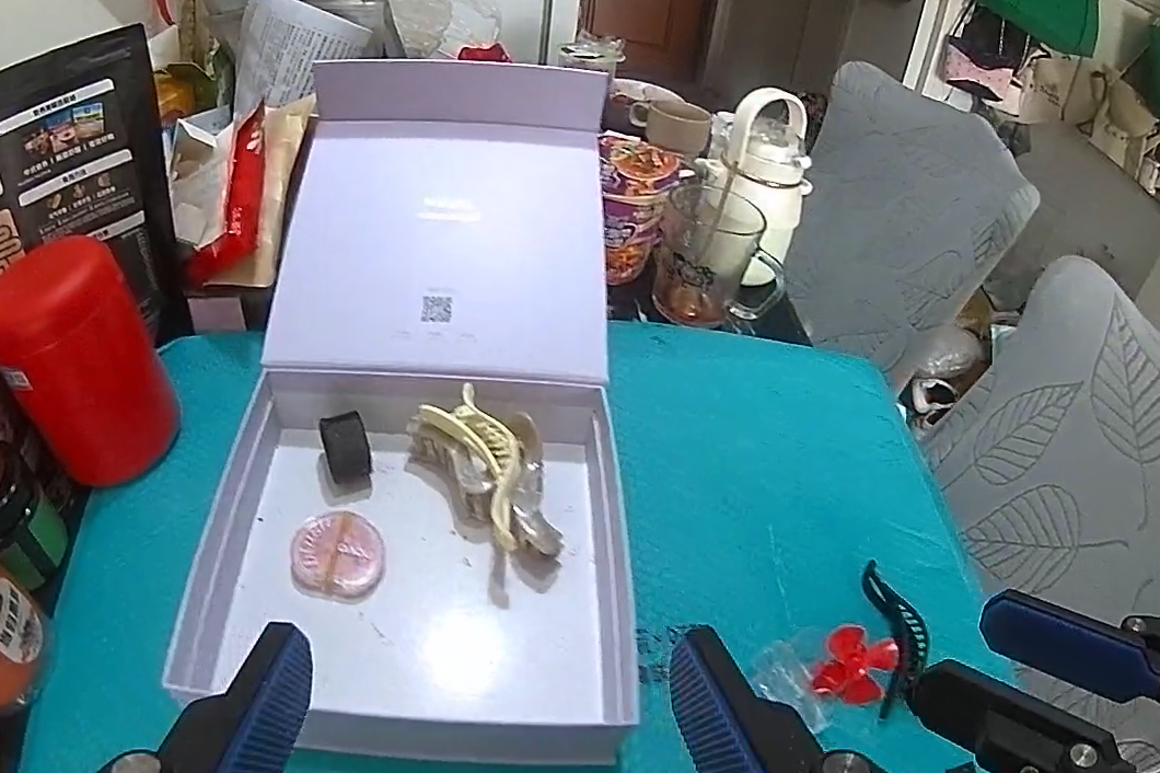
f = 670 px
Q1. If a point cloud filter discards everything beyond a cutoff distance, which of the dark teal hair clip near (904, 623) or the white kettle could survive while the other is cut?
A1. the dark teal hair clip

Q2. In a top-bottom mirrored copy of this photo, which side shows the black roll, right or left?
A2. left

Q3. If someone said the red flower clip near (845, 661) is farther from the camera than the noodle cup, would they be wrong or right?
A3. wrong

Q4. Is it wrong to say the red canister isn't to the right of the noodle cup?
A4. no

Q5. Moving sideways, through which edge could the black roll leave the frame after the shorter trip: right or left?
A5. left

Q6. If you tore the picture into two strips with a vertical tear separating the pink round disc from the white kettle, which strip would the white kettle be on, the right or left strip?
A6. right

